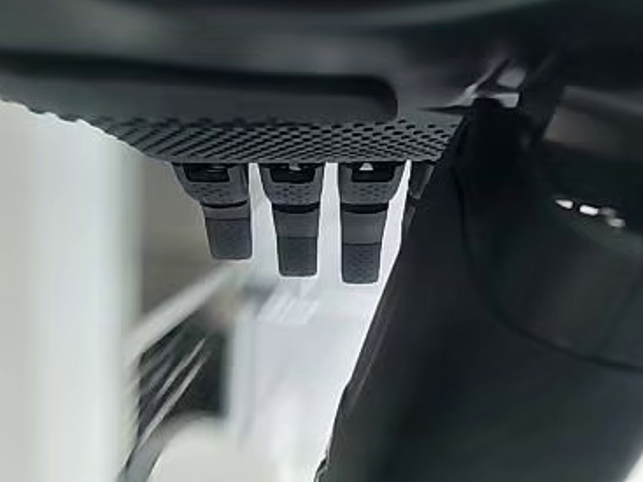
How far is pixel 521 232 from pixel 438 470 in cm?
3.7

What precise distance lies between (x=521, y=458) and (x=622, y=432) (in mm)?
14

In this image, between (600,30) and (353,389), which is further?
(353,389)

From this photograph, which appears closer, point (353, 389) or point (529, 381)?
point (529, 381)

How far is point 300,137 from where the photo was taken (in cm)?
8.6

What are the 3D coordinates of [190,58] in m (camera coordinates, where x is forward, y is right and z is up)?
(0.062, -0.015, 0.021)

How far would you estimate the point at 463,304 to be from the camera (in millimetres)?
69

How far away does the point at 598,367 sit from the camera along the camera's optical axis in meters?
0.07

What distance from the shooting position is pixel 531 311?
2.54 inches

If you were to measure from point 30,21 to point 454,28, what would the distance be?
0.146ft

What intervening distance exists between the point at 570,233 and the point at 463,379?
2.4 cm

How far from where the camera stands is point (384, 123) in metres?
0.08

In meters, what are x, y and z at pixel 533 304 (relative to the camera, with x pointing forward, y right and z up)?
(0.064, 0.026, -0.008)

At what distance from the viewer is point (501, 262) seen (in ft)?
0.21

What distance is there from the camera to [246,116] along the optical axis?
7.4cm

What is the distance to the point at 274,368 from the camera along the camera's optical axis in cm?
83.5

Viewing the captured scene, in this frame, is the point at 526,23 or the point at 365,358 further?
the point at 365,358

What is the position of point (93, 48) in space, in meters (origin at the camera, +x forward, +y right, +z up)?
(0.060, -0.025, 0.021)

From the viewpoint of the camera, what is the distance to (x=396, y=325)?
0.252 ft

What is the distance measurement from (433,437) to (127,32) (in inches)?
2.54
